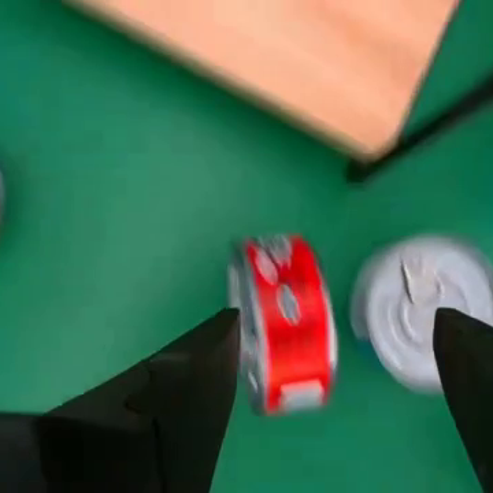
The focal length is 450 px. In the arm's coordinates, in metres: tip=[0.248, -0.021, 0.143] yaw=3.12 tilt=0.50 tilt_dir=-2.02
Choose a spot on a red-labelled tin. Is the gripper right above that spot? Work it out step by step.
Red-labelled tin: pixel (278, 295)
Spot straight below the gripper: (271, 316)
Gap right in the picture ≈ 0.003 m
Gap up in the picture ≈ 0.009 m
Picture right, in the arm's axes = (cos(yaw), sin(yaw)) = (cos(3.12), sin(3.12)) = (-1.000, 0.022)
Picture up, in the arm's axes = (-sin(yaw), cos(yaw)) = (-0.022, -1.000)
Move = gap right × picture right + gap up × picture up = 0.003 × (-1.000, 0.022) + 0.009 × (-0.022, -1.000) = (-0.003, -0.009) m
New position = tip + move = (0.248, -0.021) + (-0.003, -0.009) = (0.245, -0.030) m
Distance to move = √((-0.003)² + (-0.009)²) = 0.009 m
Lined up (within 0.02 m)? 0.009 < 0.02, so yes
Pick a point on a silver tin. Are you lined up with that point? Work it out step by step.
Silver tin: pixel (427, 274)
Spot straight below the gripper: (271, 316)
Gap right in the picture ≈ 0.104 m
Gap up in the picture ≈ 0.021 m
Picture right, in the arm's axes = (cos(yaw), sin(yaw)) = (cos(3.12), sin(3.12)) = (-1.000, 0.022)
Picture up, in the arm's axes = (-sin(yaw), cos(yaw)) = (-0.022, -1.000)
Move = gap right × picture right + gap up × picture up = 0.104 × (-1.000, 0.022) + 0.021 × (-0.022, -1.000) = (-0.104, -0.019) m
New position = tip + move = (0.248, -0.021) + (-0.104, -0.019) = (0.144, -0.040) m
Distance to move = √((-0.104)² + (-0.019)²) = 0.106 m
Lined up (within 0.02 m)? 0.106 ≥ 0.02, so no
